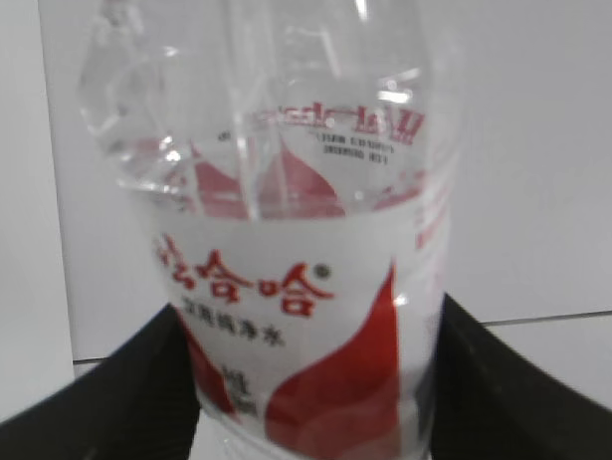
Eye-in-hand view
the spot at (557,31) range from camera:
0.315 m
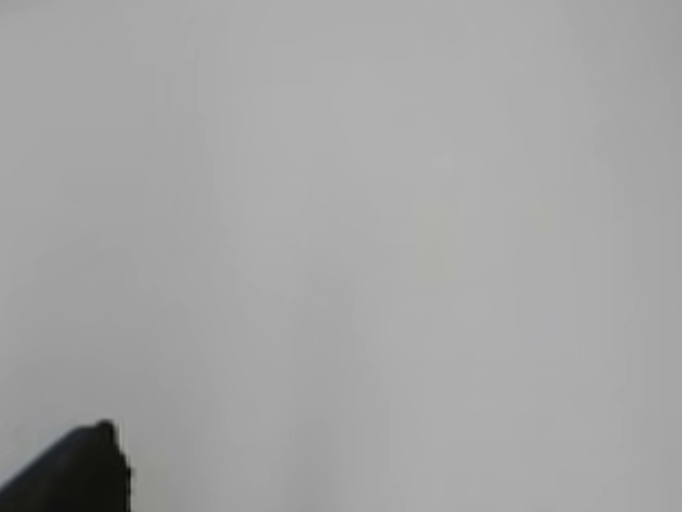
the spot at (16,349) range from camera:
0.384 m
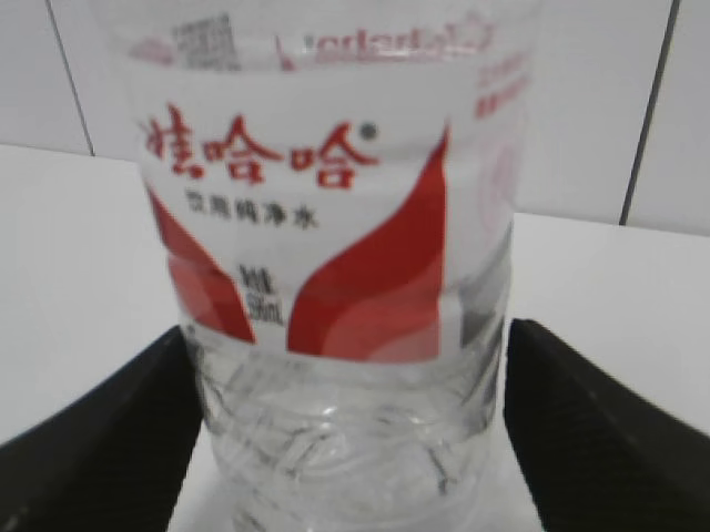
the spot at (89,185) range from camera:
0.408 m
